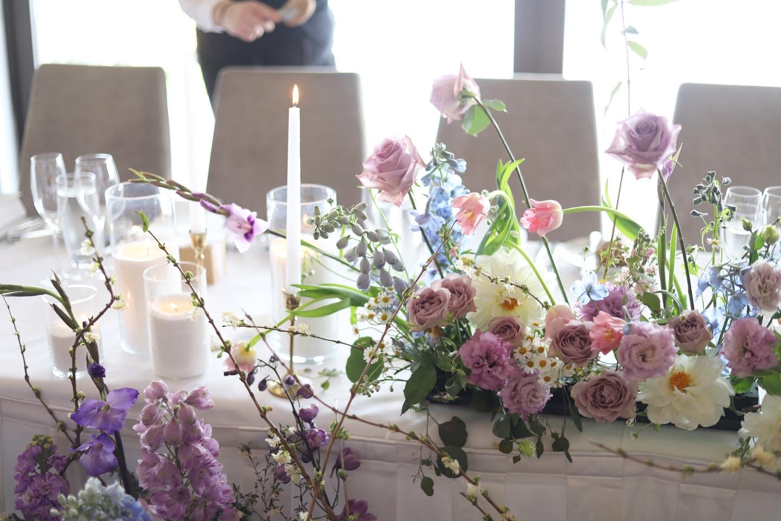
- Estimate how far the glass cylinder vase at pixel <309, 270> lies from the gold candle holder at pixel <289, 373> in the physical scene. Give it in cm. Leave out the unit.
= 30
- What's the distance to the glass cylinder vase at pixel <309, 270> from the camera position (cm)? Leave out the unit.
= 178
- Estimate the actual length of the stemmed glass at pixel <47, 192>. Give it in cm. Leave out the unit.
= 21
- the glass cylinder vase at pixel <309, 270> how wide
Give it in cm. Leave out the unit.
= 11
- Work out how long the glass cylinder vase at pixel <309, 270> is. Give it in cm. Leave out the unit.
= 28
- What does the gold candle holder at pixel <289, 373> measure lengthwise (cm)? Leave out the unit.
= 14
